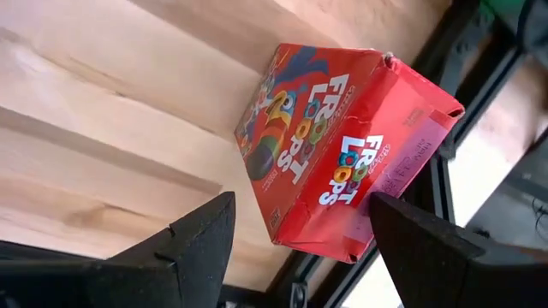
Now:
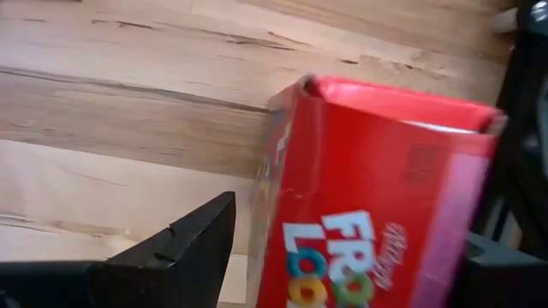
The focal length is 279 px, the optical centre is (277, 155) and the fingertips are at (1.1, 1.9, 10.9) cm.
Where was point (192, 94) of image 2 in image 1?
out of view
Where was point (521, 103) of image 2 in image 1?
[435, 52]
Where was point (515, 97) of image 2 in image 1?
[433, 46]
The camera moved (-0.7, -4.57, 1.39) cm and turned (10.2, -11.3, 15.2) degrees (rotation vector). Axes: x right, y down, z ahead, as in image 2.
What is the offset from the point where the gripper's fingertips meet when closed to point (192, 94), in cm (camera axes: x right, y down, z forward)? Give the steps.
Match in image 1: out of view, so can't triangulate
Depth ≈ 16.0 cm
Right of the camera = (x − centre x) × depth / focal length = (192 − 277) × 16.0 / 279 = -4.9 cm
Down from the camera = (y − centre y) × depth / focal length = (94 − 155) × 16.0 / 279 = -3.5 cm
From the fingertips = (right, down, depth) − fingertips = (-4.9, -3.5, 16.0) − (1.1, 1.9, 10.9) = (-6.0, -5.4, 5.1) cm
Between the fingers? no
